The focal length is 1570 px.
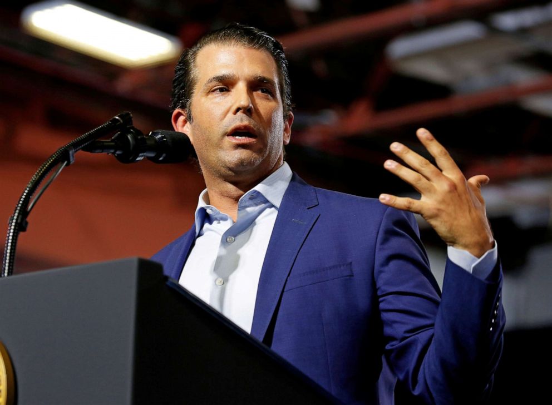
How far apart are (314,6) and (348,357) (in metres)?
7.76

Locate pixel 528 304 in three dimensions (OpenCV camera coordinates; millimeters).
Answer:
(2084, 837, 12945)

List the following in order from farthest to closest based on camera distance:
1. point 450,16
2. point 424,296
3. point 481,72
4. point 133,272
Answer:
point 481,72
point 450,16
point 424,296
point 133,272

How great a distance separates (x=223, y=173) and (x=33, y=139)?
22.2ft

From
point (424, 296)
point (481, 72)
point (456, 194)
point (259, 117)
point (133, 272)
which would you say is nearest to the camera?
point (133, 272)

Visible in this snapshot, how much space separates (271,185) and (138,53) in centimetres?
658

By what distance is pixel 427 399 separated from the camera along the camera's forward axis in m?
2.24

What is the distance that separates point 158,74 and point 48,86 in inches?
30.1

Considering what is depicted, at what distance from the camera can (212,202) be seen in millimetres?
3391

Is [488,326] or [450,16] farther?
[450,16]

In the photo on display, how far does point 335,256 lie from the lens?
2629mm

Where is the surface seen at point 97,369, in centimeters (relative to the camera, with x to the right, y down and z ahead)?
(-18, 17, 160)

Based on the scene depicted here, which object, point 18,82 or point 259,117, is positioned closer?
point 259,117

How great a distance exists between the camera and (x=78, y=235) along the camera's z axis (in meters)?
9.96

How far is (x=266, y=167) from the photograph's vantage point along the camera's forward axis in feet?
10.5

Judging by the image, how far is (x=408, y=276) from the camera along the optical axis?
2504mm

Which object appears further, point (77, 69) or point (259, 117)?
point (77, 69)

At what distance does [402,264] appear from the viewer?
256 cm

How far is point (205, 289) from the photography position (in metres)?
2.94

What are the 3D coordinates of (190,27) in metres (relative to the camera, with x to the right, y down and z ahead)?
(-0.53, -1.09, 9.79)

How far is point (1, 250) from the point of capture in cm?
925

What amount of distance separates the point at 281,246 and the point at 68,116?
7878 millimetres

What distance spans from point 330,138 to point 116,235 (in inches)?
97.1
